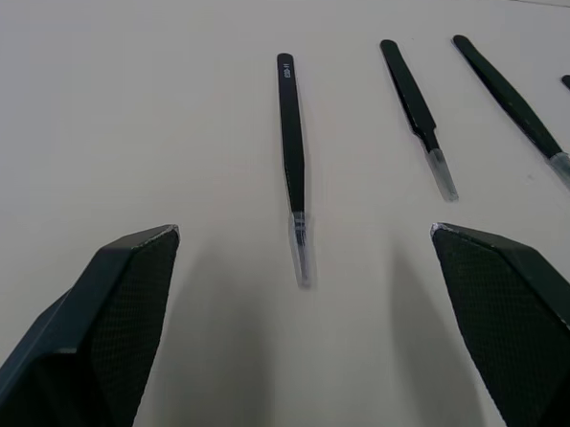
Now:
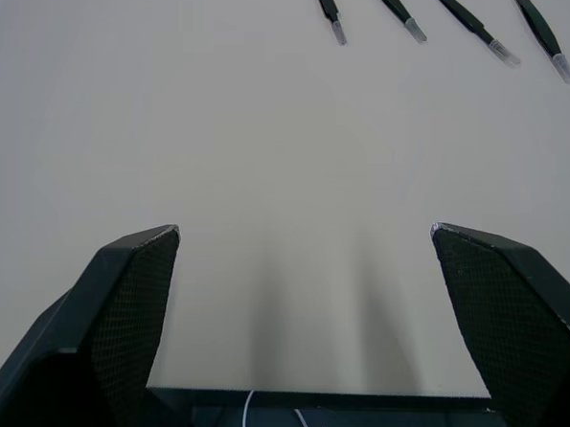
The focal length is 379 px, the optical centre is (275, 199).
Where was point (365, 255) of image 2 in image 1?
out of view
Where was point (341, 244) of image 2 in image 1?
out of view
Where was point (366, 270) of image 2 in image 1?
out of view
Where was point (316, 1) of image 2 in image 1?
[391, 74]
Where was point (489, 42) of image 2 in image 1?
out of view
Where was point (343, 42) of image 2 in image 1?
[443, 163]
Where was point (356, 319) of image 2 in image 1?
out of view
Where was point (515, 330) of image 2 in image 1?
on the gripper
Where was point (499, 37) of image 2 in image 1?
out of view
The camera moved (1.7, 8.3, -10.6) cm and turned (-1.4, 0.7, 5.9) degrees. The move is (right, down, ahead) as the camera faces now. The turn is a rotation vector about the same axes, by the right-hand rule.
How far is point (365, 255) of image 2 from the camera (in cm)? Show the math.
Same point in image 1: out of view, so can't triangulate
Depth ≈ 15.5 cm
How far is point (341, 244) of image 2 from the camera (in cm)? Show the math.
Same point in image 1: out of view, so can't triangulate
Depth ≈ 15.9 cm
